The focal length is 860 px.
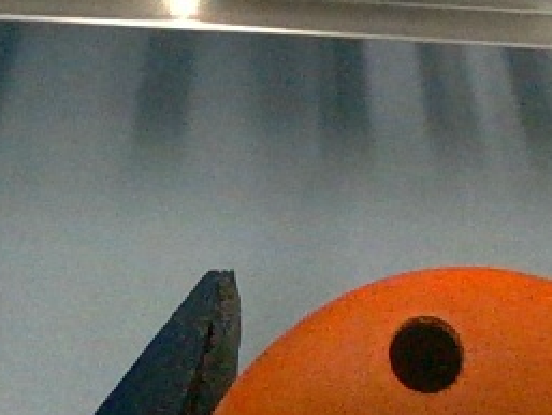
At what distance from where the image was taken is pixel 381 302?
0.237 feet

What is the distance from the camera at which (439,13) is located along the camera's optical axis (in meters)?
0.490

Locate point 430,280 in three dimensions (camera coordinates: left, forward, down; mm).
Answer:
(-13, 74, 6)

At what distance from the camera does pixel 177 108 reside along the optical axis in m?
0.747

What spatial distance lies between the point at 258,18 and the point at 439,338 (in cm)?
42.5

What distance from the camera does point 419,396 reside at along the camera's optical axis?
6.8 cm

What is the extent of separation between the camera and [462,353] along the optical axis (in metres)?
0.069

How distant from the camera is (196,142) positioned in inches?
28.58

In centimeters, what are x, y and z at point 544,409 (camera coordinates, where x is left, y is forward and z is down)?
(-2.0, 6.6, 1.5)

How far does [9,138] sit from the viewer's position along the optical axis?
0.729m

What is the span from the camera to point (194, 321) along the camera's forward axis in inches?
3.52

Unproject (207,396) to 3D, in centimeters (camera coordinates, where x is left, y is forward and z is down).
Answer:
(0.6, 8.3, 1.7)

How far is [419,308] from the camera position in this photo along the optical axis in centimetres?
7.1
